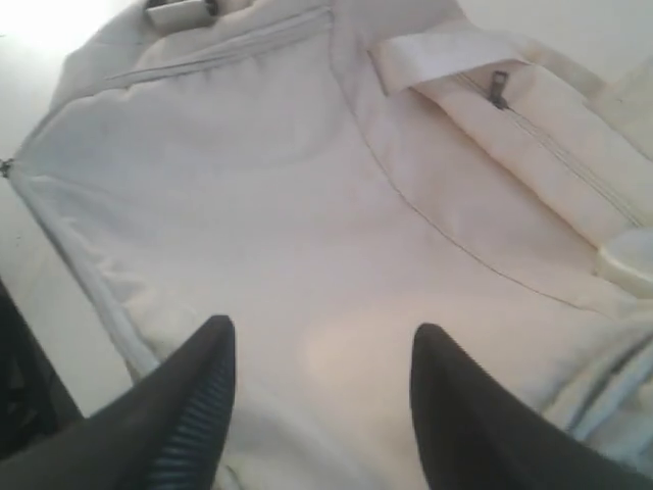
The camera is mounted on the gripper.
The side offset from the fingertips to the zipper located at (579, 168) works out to 18.2 cm to the right.
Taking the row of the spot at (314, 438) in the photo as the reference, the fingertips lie above it.
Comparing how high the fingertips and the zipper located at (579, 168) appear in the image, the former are lower.
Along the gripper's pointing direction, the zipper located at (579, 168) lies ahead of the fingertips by 24.6 cm.
